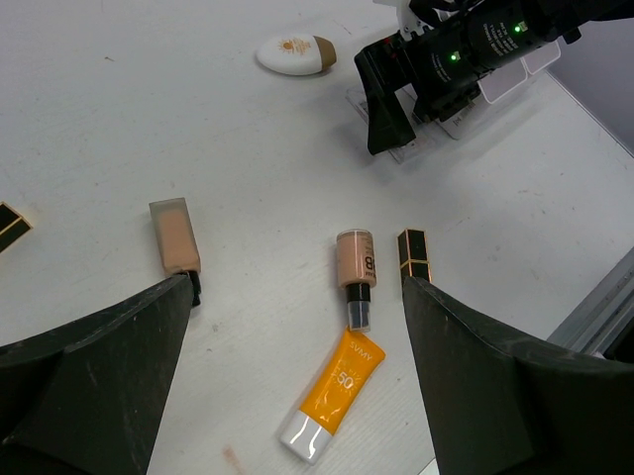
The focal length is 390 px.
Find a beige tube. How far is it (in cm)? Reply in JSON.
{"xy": [175, 235], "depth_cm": 33.8}
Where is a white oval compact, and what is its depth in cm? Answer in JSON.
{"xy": [296, 54], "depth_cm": 47.5}
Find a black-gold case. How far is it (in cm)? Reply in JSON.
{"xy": [413, 253], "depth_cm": 39.8}
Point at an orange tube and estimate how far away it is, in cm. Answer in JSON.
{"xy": [335, 391], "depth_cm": 32.7}
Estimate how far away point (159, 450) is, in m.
0.297
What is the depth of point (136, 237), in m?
0.360
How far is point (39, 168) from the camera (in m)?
0.365
